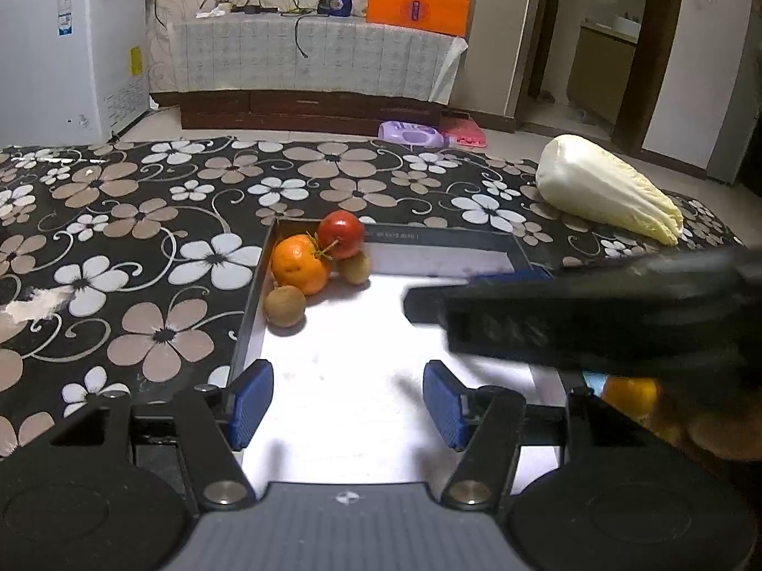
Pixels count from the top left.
the red fruit est. width - 32 mm
deeper object, the napa cabbage vs the black-rimmed white tray - The napa cabbage
greater camera distance (the covered sideboard, the red fruit) - The covered sideboard
the white chest freezer depth estimate - 1244 mm
